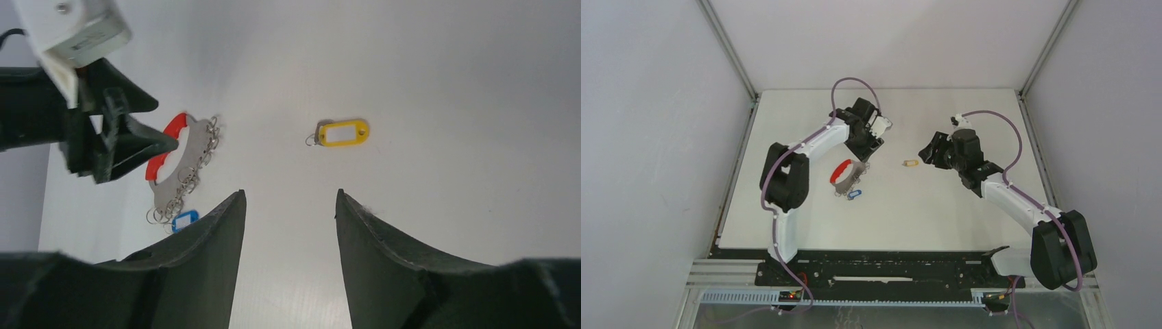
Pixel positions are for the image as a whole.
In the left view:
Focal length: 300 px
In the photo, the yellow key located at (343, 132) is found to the right of the gripper.
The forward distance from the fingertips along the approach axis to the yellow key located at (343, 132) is 5 in.
